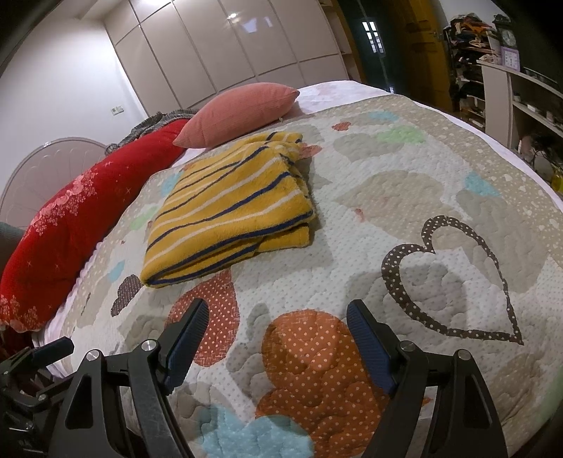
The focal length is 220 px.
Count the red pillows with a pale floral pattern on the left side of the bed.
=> There is one red pillow with a pale floral pattern.
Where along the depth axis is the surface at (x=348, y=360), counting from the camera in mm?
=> 110
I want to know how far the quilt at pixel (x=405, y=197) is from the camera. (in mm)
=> 186
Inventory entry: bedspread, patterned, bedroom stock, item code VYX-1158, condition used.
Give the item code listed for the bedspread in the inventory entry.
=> VYX-1158
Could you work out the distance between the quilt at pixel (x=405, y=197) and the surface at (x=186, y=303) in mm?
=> 240
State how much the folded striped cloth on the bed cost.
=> The photo doesn't show what the striped cloth cost, so I can't tell.
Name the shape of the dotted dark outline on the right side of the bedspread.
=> A heart
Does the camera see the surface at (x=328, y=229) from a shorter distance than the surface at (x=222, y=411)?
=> No.
